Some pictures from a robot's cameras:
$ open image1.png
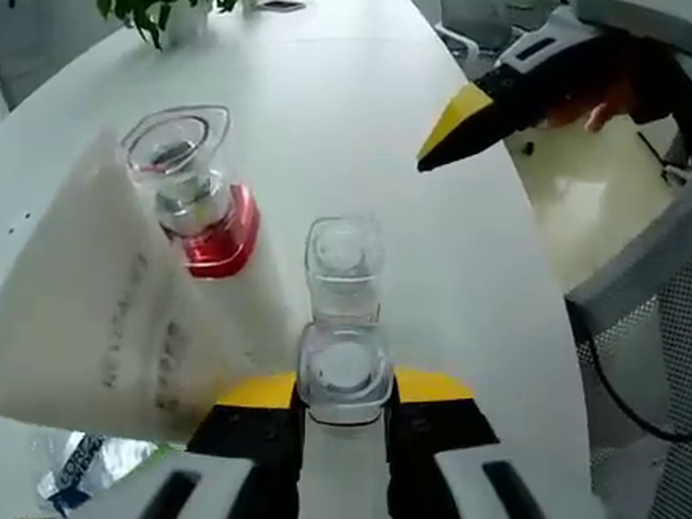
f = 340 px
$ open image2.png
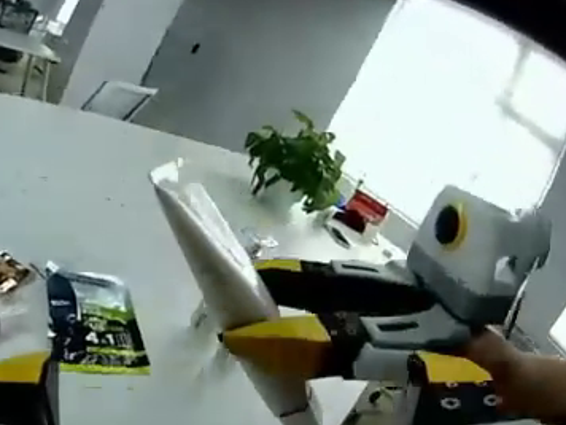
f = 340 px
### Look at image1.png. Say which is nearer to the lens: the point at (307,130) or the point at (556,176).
point at (307,130)

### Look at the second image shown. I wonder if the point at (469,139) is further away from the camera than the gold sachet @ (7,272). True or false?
True.

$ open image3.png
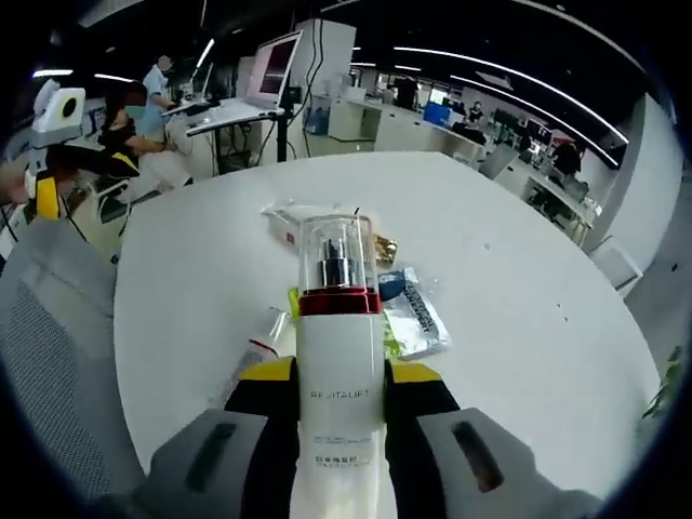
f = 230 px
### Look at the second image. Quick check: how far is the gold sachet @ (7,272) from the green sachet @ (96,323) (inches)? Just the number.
5.1

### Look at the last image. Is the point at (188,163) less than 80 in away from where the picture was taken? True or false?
True.

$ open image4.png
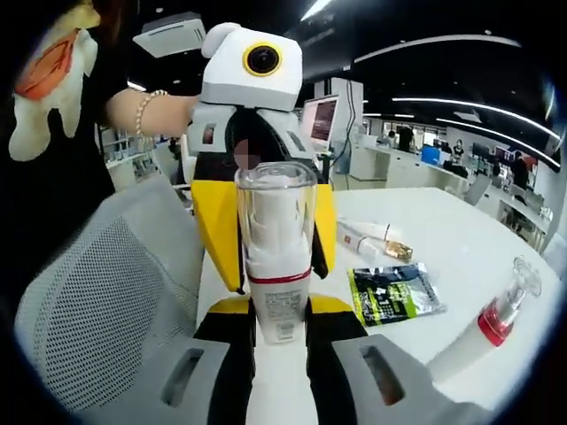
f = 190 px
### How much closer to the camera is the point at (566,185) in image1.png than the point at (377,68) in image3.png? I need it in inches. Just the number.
99.4

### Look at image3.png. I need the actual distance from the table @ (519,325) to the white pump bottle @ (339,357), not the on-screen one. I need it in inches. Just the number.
12.1

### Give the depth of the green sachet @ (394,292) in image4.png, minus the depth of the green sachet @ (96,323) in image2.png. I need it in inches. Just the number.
-3.8

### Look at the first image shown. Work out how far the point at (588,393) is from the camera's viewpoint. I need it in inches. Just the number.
7.9

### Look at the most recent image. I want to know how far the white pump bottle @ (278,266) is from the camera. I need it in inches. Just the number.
2.6

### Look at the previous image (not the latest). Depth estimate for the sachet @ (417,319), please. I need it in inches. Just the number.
9.5

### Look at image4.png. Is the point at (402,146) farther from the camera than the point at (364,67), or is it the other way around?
point at (402,146)

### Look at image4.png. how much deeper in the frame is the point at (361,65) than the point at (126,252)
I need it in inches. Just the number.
107.8

